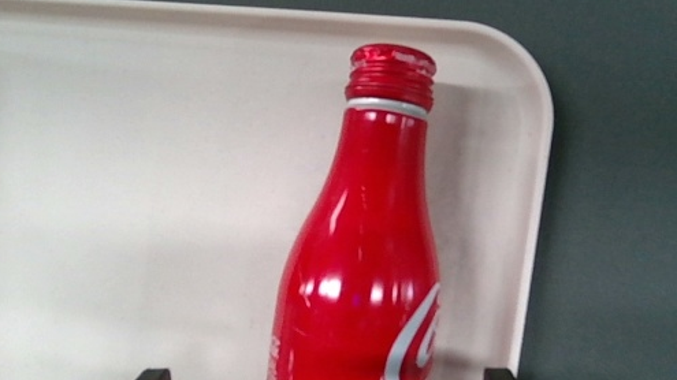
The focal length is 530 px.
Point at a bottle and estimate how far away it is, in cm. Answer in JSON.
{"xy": [356, 305], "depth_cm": 15.6}
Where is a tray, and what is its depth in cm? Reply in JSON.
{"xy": [89, 261], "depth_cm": 22.7}
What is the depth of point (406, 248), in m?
0.164
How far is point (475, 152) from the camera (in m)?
0.195
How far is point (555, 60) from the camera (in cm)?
19.1
